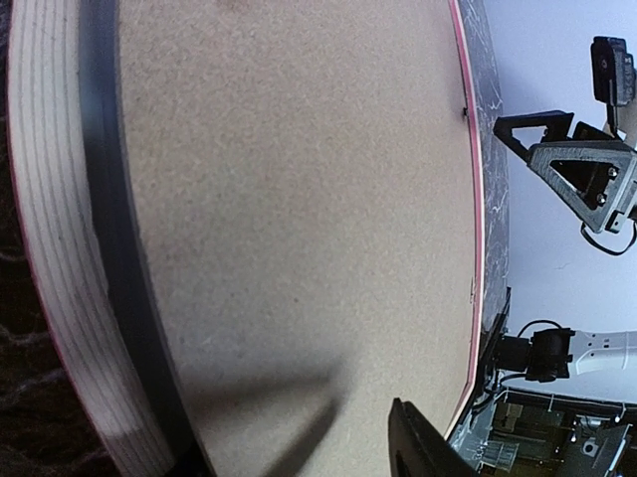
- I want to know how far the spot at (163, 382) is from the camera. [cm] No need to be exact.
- I'd estimate 8 cm.
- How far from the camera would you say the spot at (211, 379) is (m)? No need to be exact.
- I'd say 0.08 m.
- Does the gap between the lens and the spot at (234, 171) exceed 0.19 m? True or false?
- false
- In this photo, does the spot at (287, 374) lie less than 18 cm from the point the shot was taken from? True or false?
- true
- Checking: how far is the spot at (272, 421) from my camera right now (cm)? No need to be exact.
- The depth is 10 cm.
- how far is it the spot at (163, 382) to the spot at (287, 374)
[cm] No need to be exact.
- About 4 cm apart.
